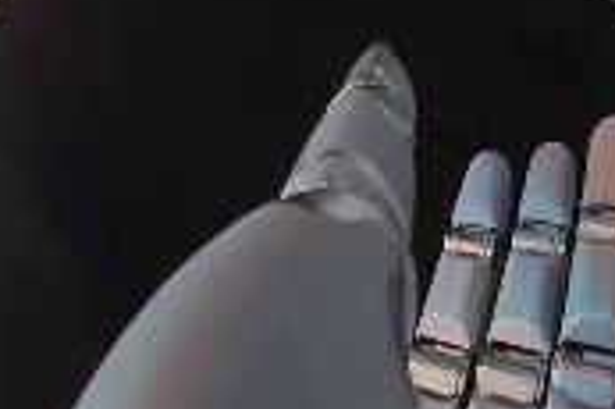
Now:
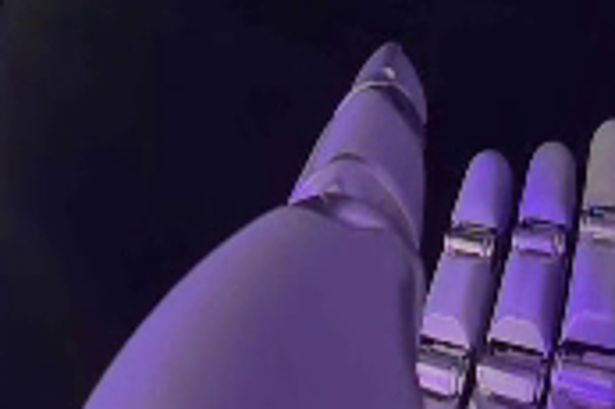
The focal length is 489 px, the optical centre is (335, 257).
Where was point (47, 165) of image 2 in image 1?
[50, 145]
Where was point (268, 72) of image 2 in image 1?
[269, 51]
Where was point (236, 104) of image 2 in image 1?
[237, 82]
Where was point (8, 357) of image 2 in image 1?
[13, 335]
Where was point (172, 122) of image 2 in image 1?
[174, 101]
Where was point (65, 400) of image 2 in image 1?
[70, 375]
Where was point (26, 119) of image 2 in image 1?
[28, 99]
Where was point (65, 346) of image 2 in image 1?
[70, 322]
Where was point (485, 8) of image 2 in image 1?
out of view
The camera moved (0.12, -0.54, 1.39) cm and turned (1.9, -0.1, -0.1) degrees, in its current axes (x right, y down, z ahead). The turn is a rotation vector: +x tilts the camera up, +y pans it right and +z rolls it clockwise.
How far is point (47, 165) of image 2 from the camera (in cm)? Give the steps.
In image 1: (50, 145)
Lens distortion: too large to triangulate
Depth ≈ 81.7 cm
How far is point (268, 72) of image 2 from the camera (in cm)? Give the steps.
In image 1: (269, 51)
Lens distortion: too large to triangulate
Depth ≈ 68.1 cm
